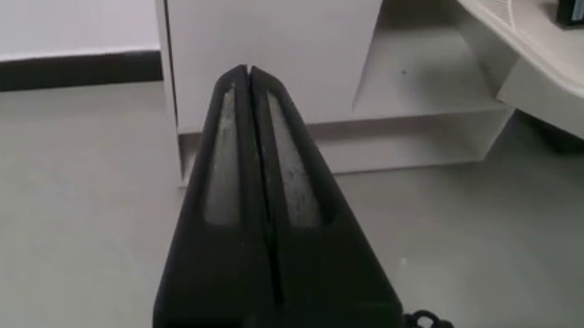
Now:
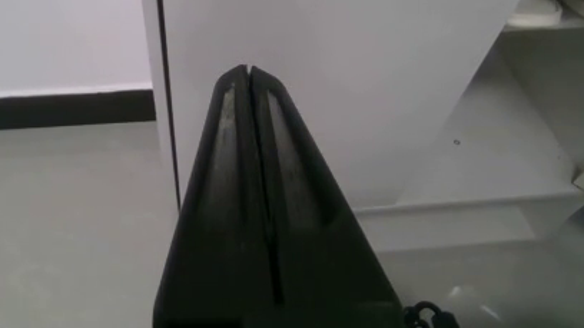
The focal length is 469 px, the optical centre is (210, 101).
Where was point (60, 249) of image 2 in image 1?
[81, 177]
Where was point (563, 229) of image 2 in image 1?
[497, 145]
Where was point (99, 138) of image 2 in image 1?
[109, 94]
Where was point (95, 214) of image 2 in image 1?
[108, 150]
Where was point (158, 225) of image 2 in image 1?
[161, 157]
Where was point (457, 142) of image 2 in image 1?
[399, 69]
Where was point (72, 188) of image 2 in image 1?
[88, 132]
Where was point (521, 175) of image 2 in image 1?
[450, 89]
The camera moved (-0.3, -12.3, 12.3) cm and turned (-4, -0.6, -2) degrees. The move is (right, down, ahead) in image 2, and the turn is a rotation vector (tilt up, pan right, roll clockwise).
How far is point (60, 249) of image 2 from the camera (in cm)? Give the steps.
Same point in image 1: (81, 177)
Lens distortion: small
Without the rotation = (81, 177) rotated by (4, 0.6, 2) degrees = (85, 139)
Parallax in y = 139 - 249 = -110 px
Pixels from centre = 139 - 101 = 38 px
Depth = (focal length * move down - pixels from centre * move ahead) / parallax = (469 * (-12.3) - 38 * 12.3) / (-110) = (-5768.7 - 467.4) / (-110) = -6236.1 / (-110) = 56.7 cm
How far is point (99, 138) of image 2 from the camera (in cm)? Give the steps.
Same point in image 1: (109, 94)
Lens distortion: small
Without the rotation = (109, 94) rotated by (4, 0.6, 2) degrees = (115, 58)
Parallax in y = 58 - 138 = -80 px
Pixels from centre = 58 - 101 = -43 px
Depth = (focal length * move down - pixels from centre * move ahead) / parallax = (469 * (-12.3) - (-43) * 12.3) / (-80) = (-5768.7 - (-528.9)) / (-80) = -5239.8 / (-80) = 65.5 cm
